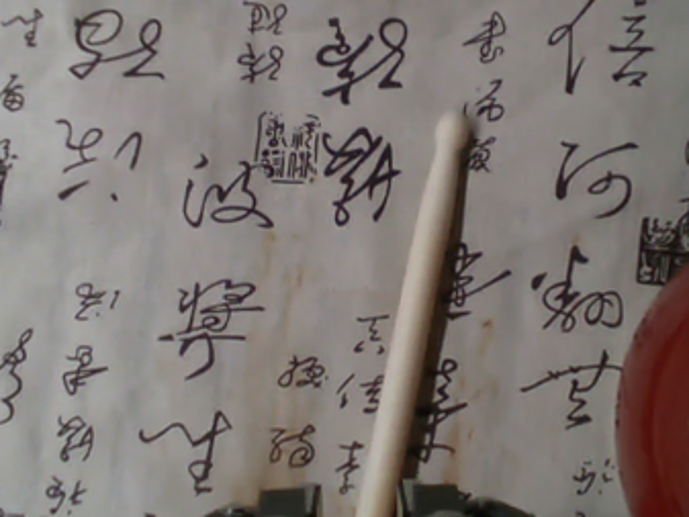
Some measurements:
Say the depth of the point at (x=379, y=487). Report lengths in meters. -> ~0.383m.
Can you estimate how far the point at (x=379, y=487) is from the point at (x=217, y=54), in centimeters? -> ~19.9cm.
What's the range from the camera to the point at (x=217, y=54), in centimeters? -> ~40.6cm.
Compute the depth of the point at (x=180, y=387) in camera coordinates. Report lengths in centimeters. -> ~39.6cm.
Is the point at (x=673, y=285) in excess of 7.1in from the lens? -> Yes.
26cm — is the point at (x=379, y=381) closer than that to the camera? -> No.
